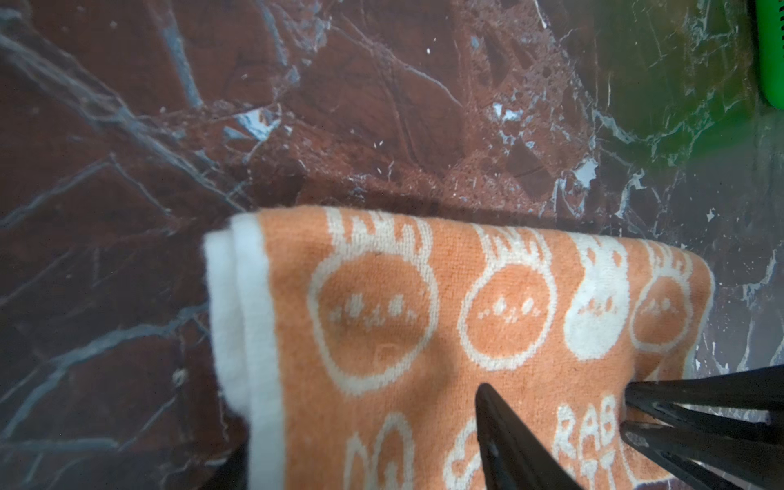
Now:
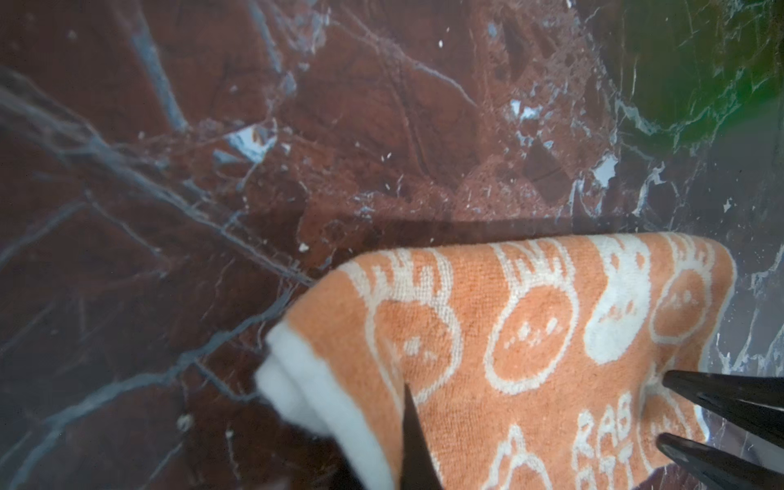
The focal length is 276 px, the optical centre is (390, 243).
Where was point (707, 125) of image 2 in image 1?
[683, 138]
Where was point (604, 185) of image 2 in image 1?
[586, 186]
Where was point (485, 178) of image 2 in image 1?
[471, 170]
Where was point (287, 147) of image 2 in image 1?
[289, 129]
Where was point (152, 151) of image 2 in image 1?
[171, 123]
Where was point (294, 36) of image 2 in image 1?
[299, 37]
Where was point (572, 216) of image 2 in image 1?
[555, 212]
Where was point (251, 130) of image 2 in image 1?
[258, 112]
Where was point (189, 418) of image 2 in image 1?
[184, 373]
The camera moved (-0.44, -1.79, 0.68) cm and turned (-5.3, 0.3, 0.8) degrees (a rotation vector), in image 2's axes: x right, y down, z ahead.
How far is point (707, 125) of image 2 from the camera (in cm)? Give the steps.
Match in image 1: (683, 138)
Lens distortion: small
With the camera's turn undone = (683, 138) rotated by (5.3, -0.3, -0.8) degrees = (690, 104)
Disparity in y = 104 - 125 = -21 px
Pixels from centre = 104 - 243 = -139 px
Depth = (focal length * move down - pixels from centre * move ahead) / disparity = (276 * (-1.79) - (-139) * 0.68) / (-21) = (-494.04 - (-94.52)) / (-21) = -399.52 / (-21) = 19.0 cm
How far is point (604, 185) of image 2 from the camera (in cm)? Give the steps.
Match in image 1: (586, 186)
Lens distortion: small
With the camera's turn undone = (586, 186) rotated by (5.3, -0.3, -0.8) degrees = (588, 156)
Disparity in y = 156 - 185 = -29 px
Pixels from centre = 156 - 243 = -87 px
Depth = (focal length * move down - pixels from centre * move ahead) / disparity = (276 * (-1.79) - (-87) * 0.68) / (-29) = (-494.04 - (-59.16)) / (-29) = -434.88 / (-29) = 15.0 cm
